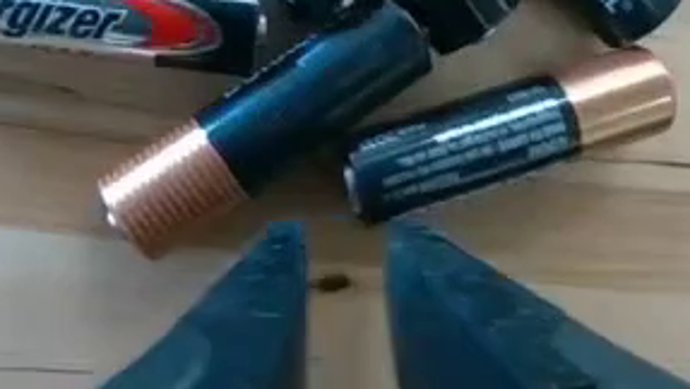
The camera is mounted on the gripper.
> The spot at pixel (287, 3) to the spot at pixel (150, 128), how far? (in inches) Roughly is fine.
1
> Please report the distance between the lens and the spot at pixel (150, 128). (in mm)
112
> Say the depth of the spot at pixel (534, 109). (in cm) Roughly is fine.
11
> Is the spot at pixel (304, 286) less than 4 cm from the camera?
No.
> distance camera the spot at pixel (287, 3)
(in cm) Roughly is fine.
11
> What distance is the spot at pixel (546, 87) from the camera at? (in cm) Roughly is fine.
11
